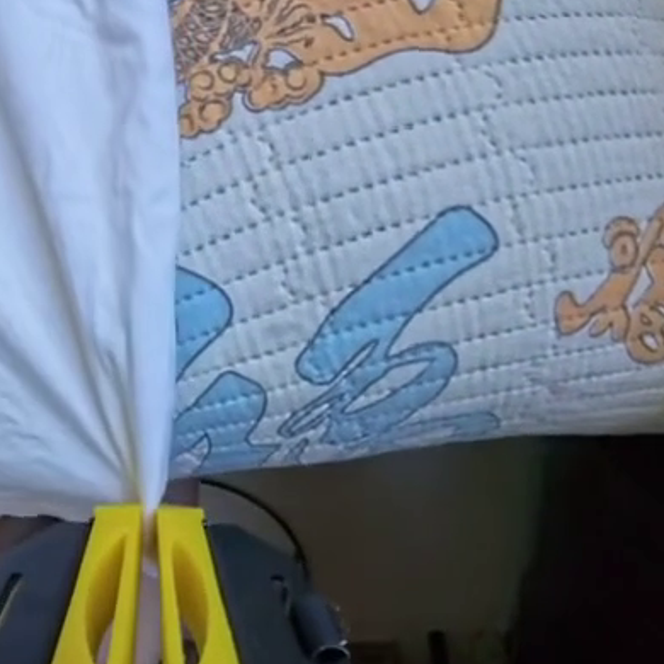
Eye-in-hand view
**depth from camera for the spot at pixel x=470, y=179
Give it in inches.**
Depth: 5.5 in.

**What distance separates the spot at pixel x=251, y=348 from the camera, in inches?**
Maybe 6.0 in.

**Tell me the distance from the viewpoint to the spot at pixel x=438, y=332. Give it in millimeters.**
I'd estimate 151 mm.

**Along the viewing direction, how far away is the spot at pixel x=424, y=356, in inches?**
Estimated at 6.1 in.

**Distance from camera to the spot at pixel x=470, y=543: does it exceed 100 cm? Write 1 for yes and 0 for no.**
0

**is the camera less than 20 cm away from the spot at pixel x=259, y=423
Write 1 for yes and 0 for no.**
1

